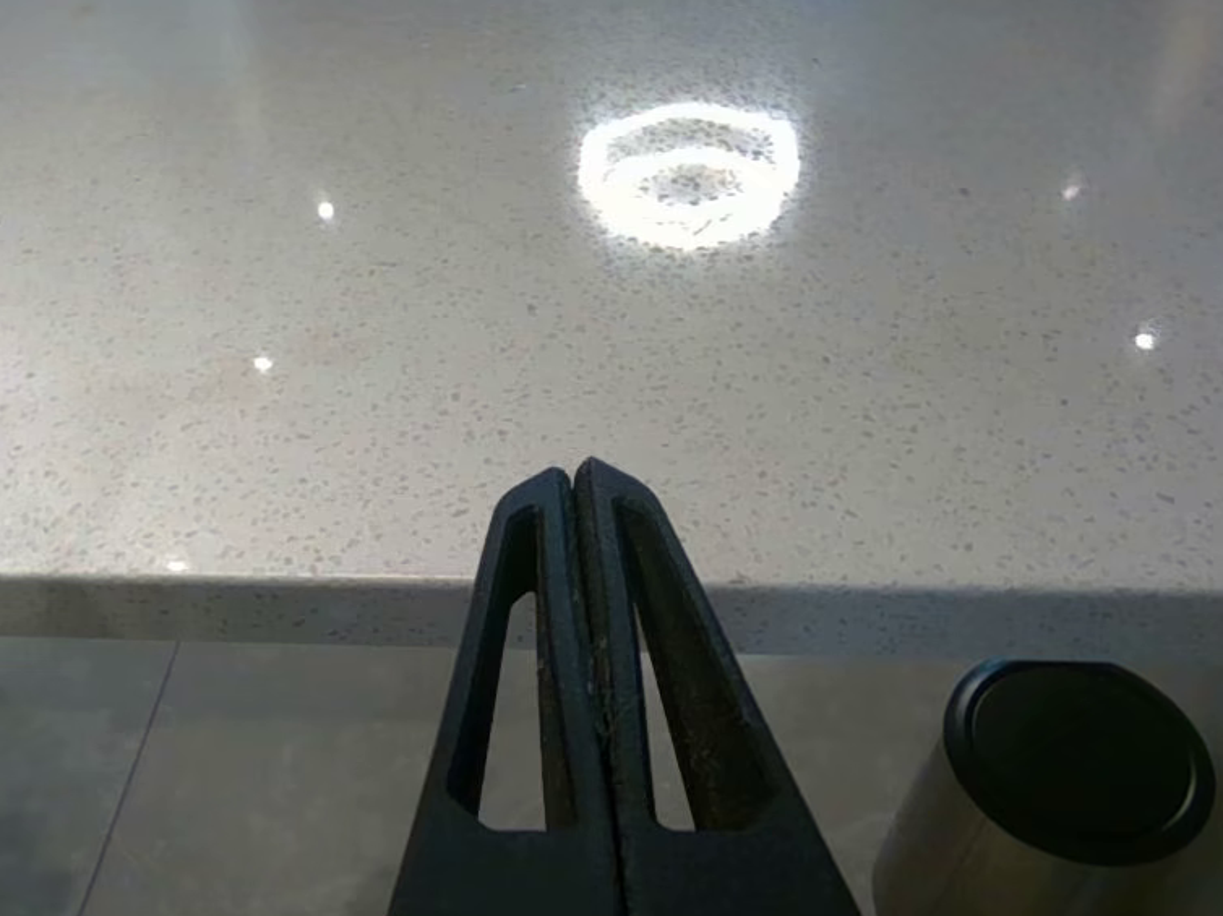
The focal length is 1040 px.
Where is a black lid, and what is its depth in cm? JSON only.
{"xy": [1081, 762], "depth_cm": 82.8}
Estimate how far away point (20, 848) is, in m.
1.189
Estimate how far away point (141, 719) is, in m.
1.291
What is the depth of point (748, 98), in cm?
53.5
